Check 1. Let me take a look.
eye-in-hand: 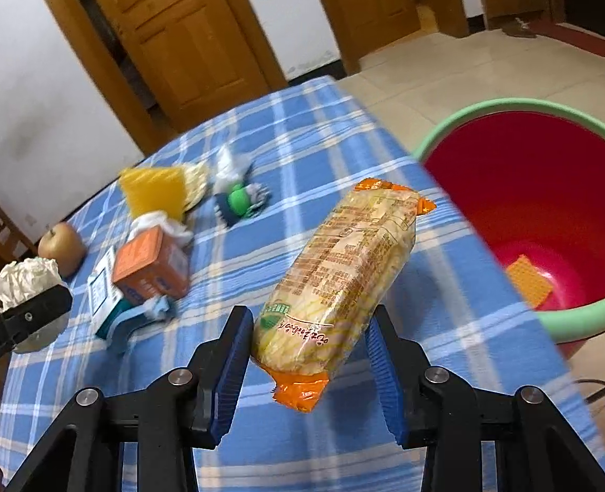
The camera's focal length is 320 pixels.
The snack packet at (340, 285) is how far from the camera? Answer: 114mm.
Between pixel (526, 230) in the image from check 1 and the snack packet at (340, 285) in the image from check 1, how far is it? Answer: 387mm.
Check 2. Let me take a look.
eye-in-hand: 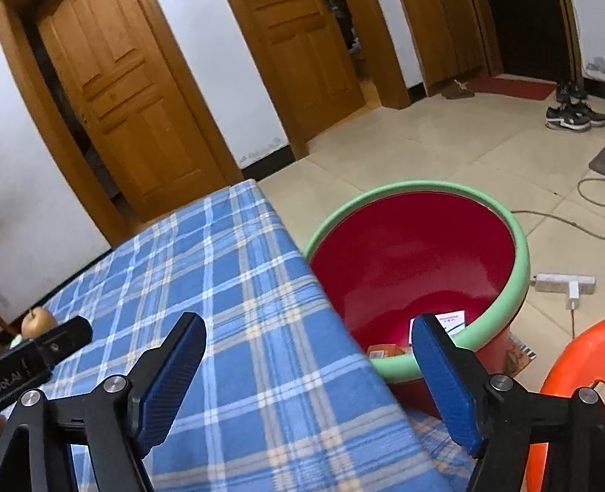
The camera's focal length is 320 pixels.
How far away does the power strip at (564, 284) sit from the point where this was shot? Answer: 655mm.
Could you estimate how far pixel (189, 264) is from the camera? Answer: 410mm.
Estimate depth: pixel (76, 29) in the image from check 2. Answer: 1408mm.
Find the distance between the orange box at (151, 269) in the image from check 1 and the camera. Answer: 218mm.
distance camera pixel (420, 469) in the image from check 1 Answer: 114mm.
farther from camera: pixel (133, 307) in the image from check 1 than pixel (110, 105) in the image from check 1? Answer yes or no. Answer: No.
